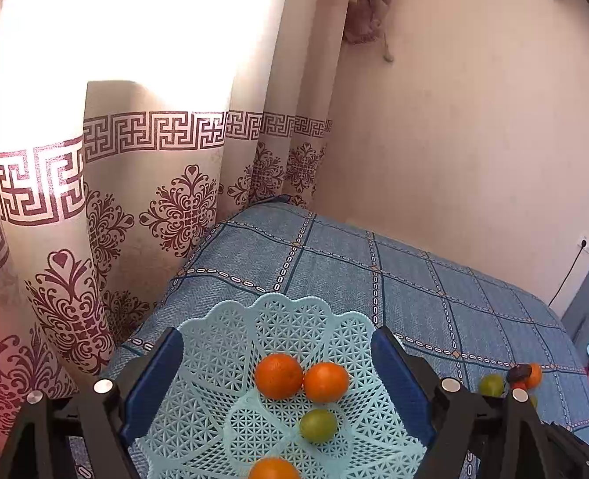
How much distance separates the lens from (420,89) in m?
0.879

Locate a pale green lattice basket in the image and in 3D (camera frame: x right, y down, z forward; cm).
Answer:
[208,414], at (-6.2, 12.8, 16.1)

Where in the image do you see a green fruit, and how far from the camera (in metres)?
(318, 426), 0.156 metres

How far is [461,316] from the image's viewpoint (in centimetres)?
35.2

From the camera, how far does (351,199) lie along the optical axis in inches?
44.75

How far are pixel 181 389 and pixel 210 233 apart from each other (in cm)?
26.9

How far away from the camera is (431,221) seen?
1066 millimetres

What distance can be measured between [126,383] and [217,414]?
132 millimetres

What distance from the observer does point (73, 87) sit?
0.100 meters

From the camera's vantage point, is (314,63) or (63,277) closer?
(63,277)

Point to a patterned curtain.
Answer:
[111,217]

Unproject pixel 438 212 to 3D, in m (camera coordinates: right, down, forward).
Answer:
(0.619, -0.125, 1.041)

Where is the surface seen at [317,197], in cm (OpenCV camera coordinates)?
(10.0, -18.4, 118.0)

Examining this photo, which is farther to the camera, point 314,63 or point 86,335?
point 314,63

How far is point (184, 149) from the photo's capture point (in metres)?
0.298

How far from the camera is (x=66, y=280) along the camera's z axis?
0.135 metres

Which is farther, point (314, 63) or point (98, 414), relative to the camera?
point (314, 63)

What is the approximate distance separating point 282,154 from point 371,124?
596 mm

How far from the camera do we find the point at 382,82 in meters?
0.909

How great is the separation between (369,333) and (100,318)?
0.765 ft
